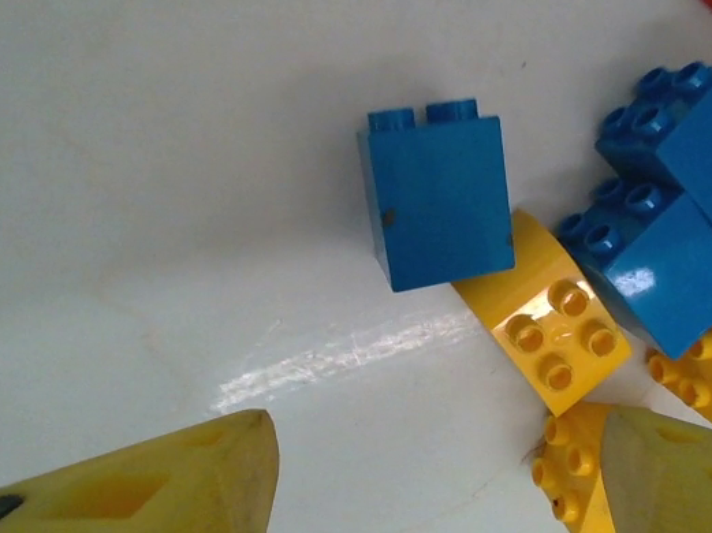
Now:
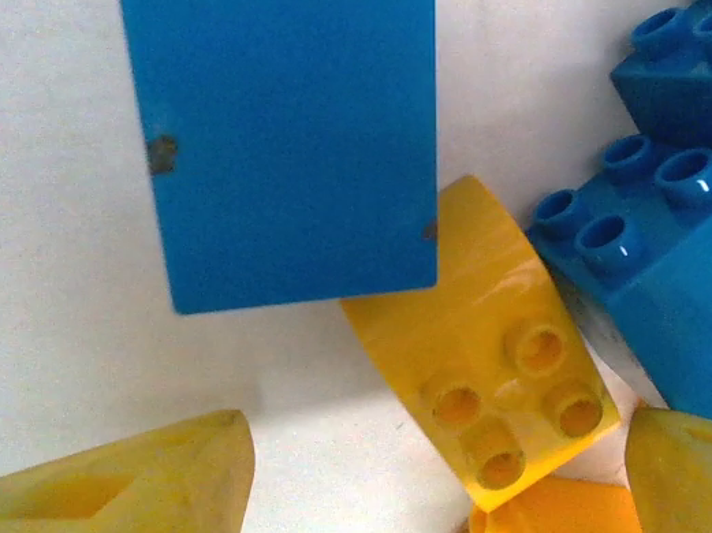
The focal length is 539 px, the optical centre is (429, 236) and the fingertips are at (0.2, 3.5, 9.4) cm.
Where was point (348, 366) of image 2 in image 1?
[464, 321]
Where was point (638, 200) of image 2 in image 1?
[617, 214]
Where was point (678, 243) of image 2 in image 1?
[638, 237]
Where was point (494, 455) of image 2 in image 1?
[555, 372]
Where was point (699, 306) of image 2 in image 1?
[656, 271]
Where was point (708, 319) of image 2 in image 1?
[664, 277]
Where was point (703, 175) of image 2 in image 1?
[648, 198]
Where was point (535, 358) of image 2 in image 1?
[572, 309]
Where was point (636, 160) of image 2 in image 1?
[615, 192]
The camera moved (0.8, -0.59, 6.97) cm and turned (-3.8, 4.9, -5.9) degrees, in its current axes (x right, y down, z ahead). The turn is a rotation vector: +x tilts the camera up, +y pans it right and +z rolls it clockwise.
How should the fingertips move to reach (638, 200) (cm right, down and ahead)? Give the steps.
Match in image 1: (617, 214)
Lens distortion: small
With the camera's turn undone = (617, 214) rotated by (3.8, -4.9, 5.9) degrees = (570, 196)
Shift in x = 570 - 638 = -68 px
Pixels from centre = 570 - 429 = 141 px
Depth = (focal length · move right - pixels from centre · move ahead) / shift = (539 · 0.8 - 141 · 6.97) / (-68) = (431.2 - 982.77) / (-68) = -551.57 / (-68) = 8.1 cm
Right of the camera = (x - centre x) · depth / focal length = (638 - 429) · 8.1 / 539 = 3.1 cm
Down from the camera = (y - centre y) · depth / focal length = (200 - 236) · 8.1 / 539 = -0.5 cm
Offset = (right, down, depth) - fingertips = (3.1, -0.5, 8.1) - (0.2, 3.5, 9.4) = (2.9, -4.0, -1.3) cm
If I closed now, would that point be between the fingertips? no
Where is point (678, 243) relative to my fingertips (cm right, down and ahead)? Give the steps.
Match in image 1: (638, 237)
Lens distortion: small
With the camera's turn undone = (638, 237) rotated by (3.8, -4.9, 5.9) degrees = (587, 220)
Shift in x = 587 - 678 = -91 px
Pixels from centre = 587 - 429 = 158 px
Depth = (focal length · move right - pixels from centre · move ahead) / shift = (539 · 0.8 - 158 · 6.97) / (-91) = (431.2 - 1101.26) / (-91) = -670.06 / (-91) = 7.4 cm
Right of the camera = (x - centre x) · depth / focal length = (678 - 429) · 7.4 / 539 = 3.4 cm
Down from the camera = (y - centre y) · depth / focal length = (243 - 236) · 7.4 / 539 = 0.1 cm
Offset = (right, down, depth) - fingertips = (3.4, 0.1, 7.4) - (0.2, 3.5, 9.4) = (3.2, -3.4, -2.0) cm
If I closed now, would that point be between the fingertips? no
